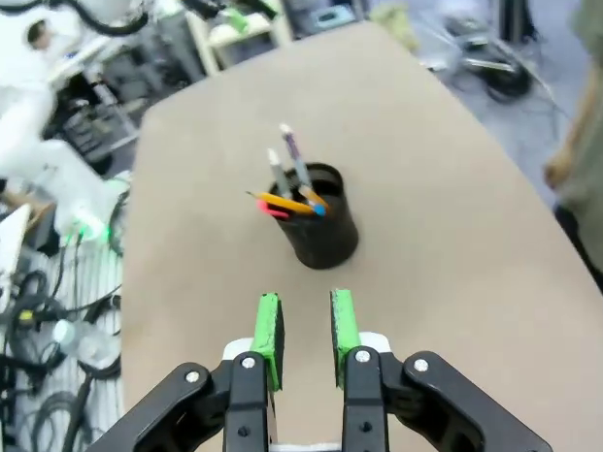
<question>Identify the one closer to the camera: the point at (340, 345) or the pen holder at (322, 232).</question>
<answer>In the depth comparison of the point at (340, 345) and the pen holder at (322, 232), the closer one is the point at (340, 345).</answer>
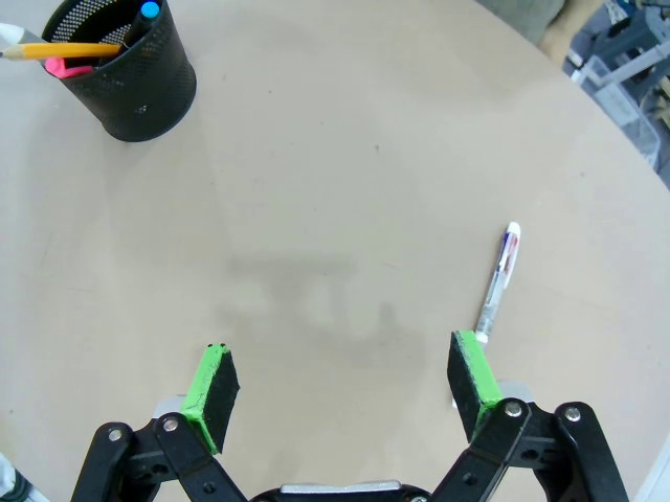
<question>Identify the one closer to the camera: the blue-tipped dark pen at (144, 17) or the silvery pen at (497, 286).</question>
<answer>In the depth comparison of the blue-tipped dark pen at (144, 17) and the silvery pen at (497, 286), the closer one is the blue-tipped dark pen.</answer>
